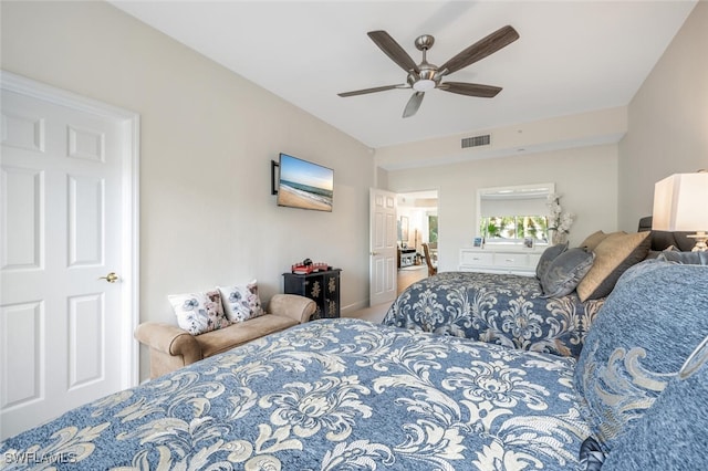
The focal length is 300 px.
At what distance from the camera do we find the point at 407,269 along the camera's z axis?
10.2m

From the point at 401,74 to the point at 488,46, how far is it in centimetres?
113

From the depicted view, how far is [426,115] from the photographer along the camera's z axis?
4.01 metres

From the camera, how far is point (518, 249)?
189 inches

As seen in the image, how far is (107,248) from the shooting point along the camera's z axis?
2.18 m

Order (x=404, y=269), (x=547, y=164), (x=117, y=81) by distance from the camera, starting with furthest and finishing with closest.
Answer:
(x=404, y=269), (x=547, y=164), (x=117, y=81)

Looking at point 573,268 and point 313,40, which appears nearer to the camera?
point 573,268

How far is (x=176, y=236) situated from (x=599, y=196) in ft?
17.5

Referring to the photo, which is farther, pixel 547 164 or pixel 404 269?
pixel 404 269

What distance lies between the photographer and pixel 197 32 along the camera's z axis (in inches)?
96.9

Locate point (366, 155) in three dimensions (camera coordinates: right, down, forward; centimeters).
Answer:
(23, -142, 527)

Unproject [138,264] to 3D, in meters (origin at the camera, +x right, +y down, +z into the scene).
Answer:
(-1.65, 0.22, 2.27)

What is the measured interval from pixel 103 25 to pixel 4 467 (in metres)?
2.72

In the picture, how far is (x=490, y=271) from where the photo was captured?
4945mm

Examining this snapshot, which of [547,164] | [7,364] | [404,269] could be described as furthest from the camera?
[404,269]

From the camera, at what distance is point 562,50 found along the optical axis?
261cm

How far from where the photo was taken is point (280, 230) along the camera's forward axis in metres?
3.55

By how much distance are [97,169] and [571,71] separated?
4237 millimetres

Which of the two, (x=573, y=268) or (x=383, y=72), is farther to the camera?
(x=383, y=72)

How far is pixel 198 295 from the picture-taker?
100 inches

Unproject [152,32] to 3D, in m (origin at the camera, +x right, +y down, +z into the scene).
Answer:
(-1.63, -1.64, 2.40)

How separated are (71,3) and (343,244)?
3601 millimetres

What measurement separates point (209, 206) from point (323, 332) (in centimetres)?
198
